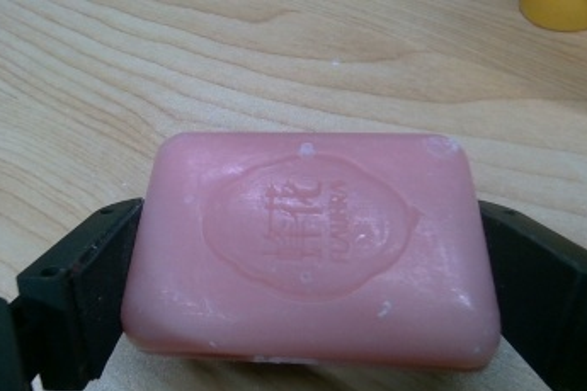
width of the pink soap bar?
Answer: 1.8 in
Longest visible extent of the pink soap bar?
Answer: 2.8 in
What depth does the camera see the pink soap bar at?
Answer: 2.8 in
